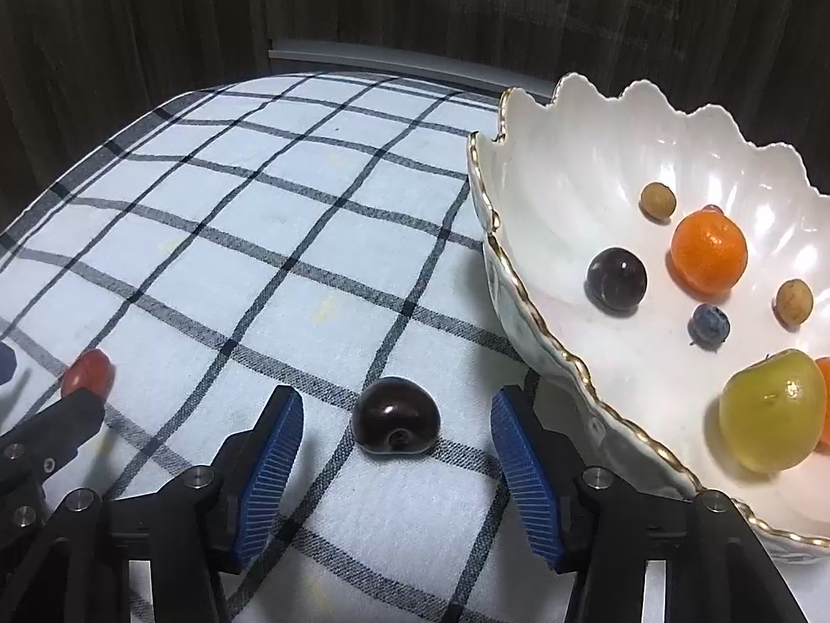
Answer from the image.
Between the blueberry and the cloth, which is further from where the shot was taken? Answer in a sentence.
That would be the cloth.
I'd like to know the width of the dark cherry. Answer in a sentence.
My estimate is 2.9 centimeters.
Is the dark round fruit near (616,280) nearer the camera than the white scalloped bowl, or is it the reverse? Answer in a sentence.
The dark round fruit is closest.
